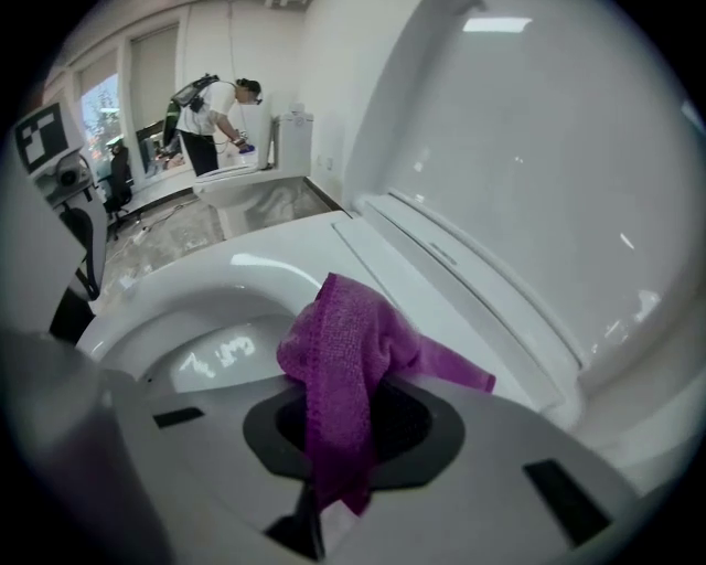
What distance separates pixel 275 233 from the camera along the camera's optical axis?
0.689ft

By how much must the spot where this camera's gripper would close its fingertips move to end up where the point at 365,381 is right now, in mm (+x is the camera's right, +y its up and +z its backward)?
(12, 1, 26)

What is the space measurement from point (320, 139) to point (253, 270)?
160.8 centimetres

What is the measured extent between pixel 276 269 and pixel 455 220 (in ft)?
0.674

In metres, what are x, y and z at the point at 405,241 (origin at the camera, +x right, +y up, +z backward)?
(0.055, 0.045, -0.180)

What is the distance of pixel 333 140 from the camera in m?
1.017

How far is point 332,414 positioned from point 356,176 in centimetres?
27.3

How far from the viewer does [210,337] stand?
223 millimetres

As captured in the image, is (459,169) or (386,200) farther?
(386,200)

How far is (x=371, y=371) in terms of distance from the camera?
0.273 ft

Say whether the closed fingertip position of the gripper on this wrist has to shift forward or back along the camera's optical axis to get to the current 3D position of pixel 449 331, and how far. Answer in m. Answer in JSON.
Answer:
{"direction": "forward", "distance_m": 0.023}

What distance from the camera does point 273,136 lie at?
65.5 cm

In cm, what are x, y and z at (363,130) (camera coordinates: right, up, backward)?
(1.0, 20.3, -18.0)

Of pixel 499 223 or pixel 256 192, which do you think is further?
pixel 256 192

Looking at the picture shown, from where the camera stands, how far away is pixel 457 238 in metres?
0.163

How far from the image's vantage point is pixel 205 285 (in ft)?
0.504

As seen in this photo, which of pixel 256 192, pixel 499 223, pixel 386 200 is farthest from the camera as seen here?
pixel 256 192

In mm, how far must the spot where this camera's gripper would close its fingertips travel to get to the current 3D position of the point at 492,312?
122

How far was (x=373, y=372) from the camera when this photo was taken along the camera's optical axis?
0.273 ft

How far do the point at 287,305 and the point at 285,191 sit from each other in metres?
1.059

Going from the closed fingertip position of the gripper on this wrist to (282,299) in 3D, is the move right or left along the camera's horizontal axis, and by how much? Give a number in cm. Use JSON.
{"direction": "left", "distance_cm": 6.8}

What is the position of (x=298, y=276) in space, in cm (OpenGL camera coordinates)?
(-6.0, 0.5, -16.8)

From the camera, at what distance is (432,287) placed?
0.520ft

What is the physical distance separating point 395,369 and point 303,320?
6.3 cm

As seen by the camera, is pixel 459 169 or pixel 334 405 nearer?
pixel 334 405

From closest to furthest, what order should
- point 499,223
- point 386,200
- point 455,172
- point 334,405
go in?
point 334,405 → point 499,223 → point 455,172 → point 386,200

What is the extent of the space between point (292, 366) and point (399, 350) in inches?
2.52
